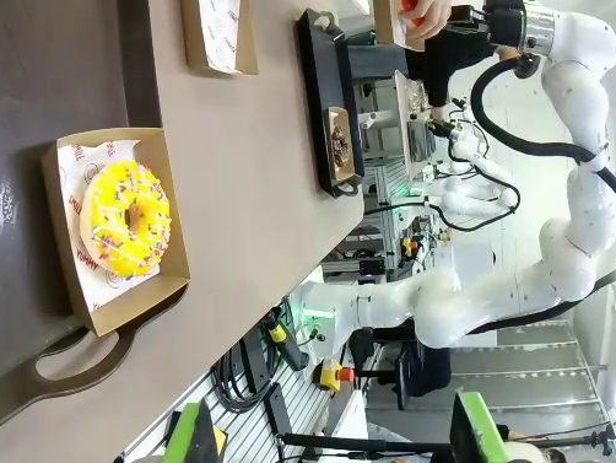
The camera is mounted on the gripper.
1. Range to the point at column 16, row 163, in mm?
The depth is 268 mm.
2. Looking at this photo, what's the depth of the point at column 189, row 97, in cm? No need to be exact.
That's 48 cm.
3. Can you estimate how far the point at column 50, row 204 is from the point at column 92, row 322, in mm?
Approximately 91 mm.
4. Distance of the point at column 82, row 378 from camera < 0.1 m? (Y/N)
N
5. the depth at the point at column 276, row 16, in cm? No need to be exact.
The camera is 72 cm from the point at column 276, row 16.
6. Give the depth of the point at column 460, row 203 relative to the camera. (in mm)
Somewhere near 2540 mm.
